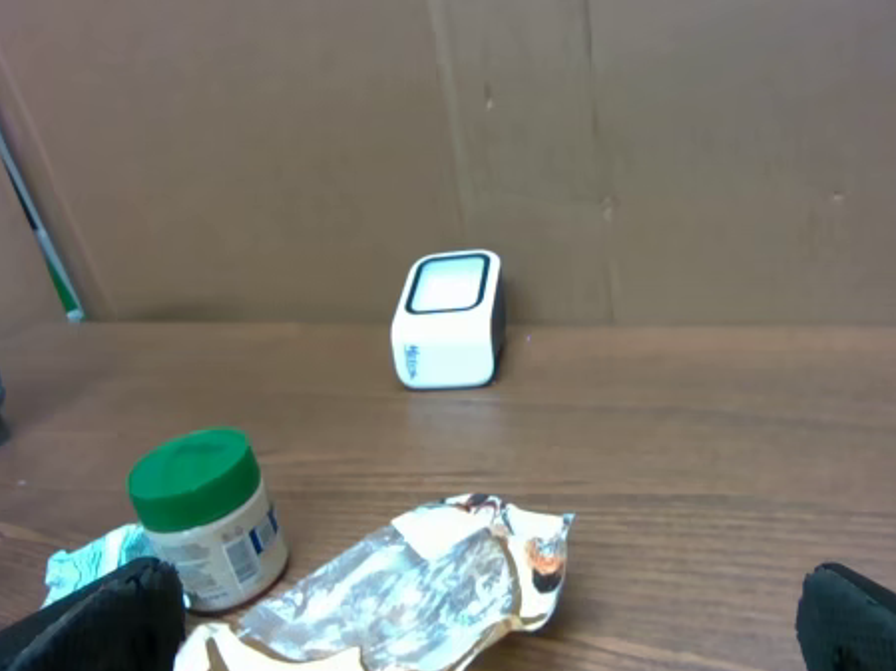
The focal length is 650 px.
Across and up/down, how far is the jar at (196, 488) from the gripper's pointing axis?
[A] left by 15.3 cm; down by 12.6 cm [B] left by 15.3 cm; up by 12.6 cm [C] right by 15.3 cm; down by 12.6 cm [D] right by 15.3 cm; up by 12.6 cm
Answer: A
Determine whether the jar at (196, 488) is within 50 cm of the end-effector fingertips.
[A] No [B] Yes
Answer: B
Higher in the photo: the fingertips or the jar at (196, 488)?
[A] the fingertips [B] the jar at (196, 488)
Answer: B
